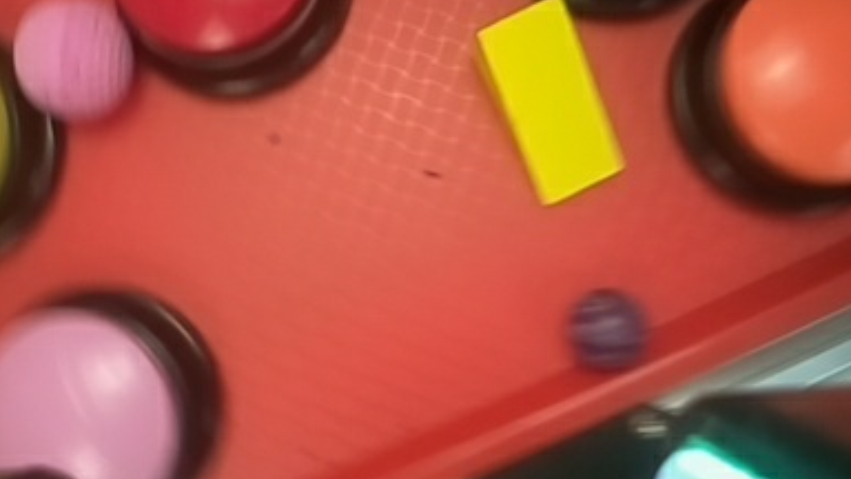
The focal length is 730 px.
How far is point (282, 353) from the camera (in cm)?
26.5
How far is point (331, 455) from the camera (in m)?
0.26
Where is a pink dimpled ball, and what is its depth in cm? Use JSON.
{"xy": [76, 56], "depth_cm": 24.3}
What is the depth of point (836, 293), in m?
0.24
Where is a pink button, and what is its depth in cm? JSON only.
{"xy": [76, 415], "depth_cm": 23.4}
